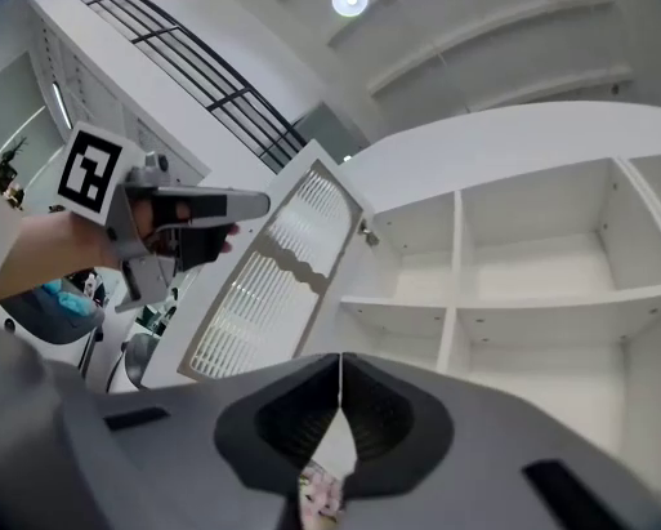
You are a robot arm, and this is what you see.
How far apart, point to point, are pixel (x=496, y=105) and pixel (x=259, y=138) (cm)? About 397.8cm
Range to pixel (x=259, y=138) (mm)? About 2053mm
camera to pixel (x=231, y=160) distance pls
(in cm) About 161.0cm
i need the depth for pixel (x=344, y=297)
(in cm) About 48.8cm
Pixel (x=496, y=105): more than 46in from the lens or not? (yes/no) Yes
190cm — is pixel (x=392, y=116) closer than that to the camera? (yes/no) No
